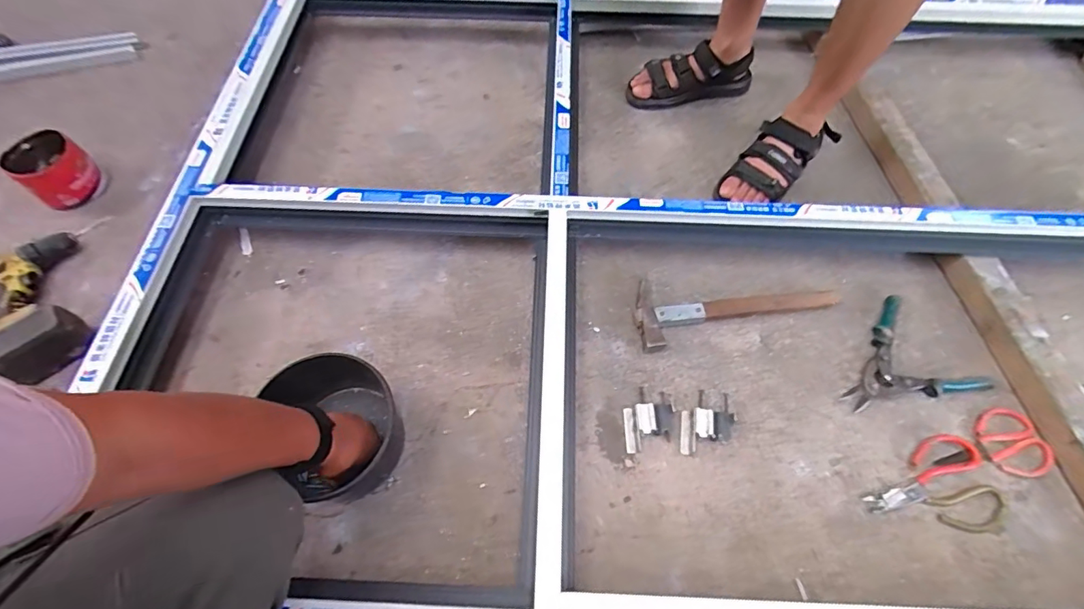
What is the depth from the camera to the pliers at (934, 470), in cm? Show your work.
Edges: (861, 497), (1002, 526)
Physical size across the view: about 20.2 cm
Size in the image = sqrt((1002 - 861)^2 + (526 - 497)^2) = 144 px
Focal length: about 490 px
Depth = focal length * physical size / size in the image = 490 * 20.2 / 144 = 68.7 cm
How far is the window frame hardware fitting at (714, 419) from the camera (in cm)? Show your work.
Edges: (704, 390), (704, 439)
Physical size across the view: about 7.2 cm
Size in the image = 439 - 390 = 49 px
Depth = focal length * physical size / size in the image = 490 * 7.2 / 49 = 72.0 cm
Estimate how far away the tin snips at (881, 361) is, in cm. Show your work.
Edges: (885, 297), (990, 389)
Physical size across the view: about 21.5 cm
Size in the image = sqrt((990 - 885)^2 + (389 - 297)^2) = 140 px
Depth = focal length * physical size / size in the image = 490 * 21.5 / 140 = 75.2 cm
